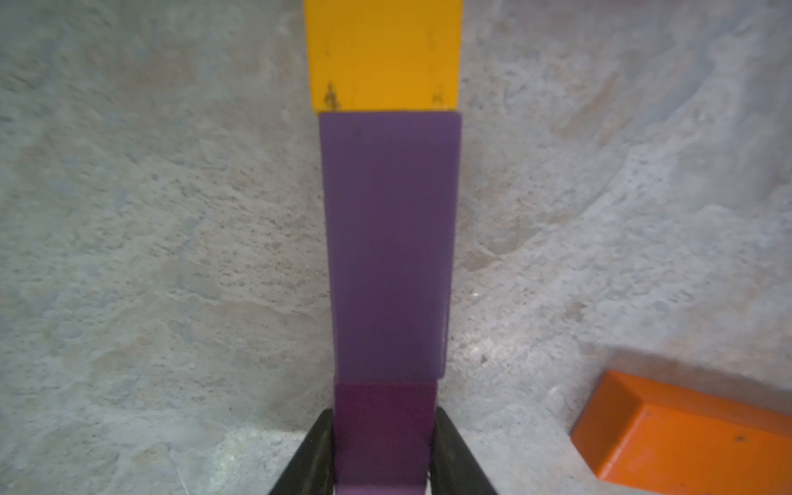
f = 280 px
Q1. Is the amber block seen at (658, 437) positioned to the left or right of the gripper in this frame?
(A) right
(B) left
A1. A

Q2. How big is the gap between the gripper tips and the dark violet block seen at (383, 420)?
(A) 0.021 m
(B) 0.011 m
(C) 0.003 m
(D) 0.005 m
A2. A

